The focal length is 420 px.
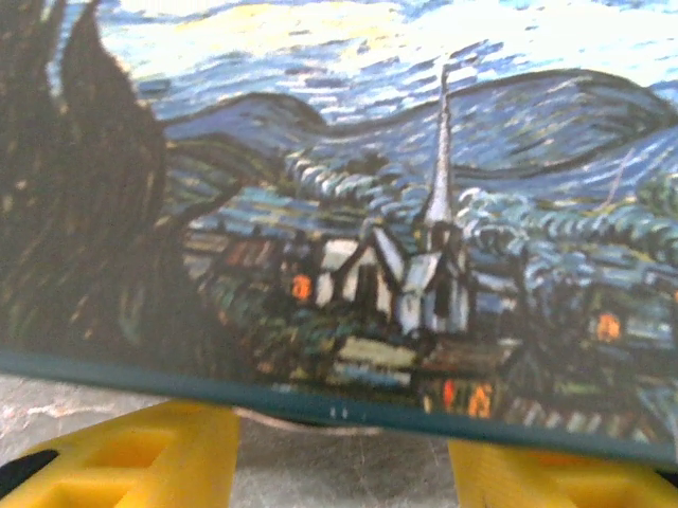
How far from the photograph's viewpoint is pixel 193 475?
0.219 ft

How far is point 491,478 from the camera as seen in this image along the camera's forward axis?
0.068 meters

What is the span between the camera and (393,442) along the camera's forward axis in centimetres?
11.5

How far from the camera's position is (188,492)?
6.5 centimetres

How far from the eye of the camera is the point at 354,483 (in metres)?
0.113

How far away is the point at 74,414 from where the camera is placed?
117 millimetres

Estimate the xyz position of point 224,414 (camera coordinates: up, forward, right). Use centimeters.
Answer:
(-3.3, 8.2, -2.4)

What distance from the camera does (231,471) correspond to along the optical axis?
8.8cm

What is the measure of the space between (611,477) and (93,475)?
73 mm

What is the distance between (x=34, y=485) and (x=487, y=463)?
0.068 meters

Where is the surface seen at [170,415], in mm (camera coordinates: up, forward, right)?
(-30, 76, -32)

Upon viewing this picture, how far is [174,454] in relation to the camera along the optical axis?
6.4cm

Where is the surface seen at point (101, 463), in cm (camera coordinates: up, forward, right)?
(-3.4, 6.5, -3.8)

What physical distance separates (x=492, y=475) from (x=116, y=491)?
0.188 feet

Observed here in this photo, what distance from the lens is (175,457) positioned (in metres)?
0.063

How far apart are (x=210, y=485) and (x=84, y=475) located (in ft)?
0.076

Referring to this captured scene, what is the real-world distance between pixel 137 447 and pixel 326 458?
5.8cm
